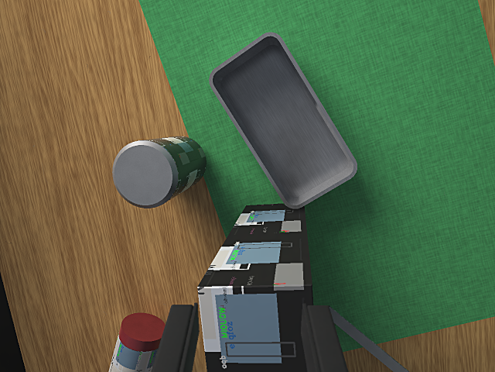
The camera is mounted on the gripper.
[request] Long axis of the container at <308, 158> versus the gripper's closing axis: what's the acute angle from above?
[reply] 57 degrees.
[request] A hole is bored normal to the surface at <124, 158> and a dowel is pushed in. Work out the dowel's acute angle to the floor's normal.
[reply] 1 degree.
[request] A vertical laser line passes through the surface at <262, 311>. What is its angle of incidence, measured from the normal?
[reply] 0 degrees.
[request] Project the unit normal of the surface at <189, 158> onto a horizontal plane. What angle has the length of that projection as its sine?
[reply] 90 degrees.
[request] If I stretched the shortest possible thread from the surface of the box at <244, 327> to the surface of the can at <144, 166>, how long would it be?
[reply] 6.6 centimeters.
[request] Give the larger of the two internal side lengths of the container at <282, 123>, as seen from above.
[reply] 17.1 centimeters.
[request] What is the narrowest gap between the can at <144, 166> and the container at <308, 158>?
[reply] 5.6 centimeters.
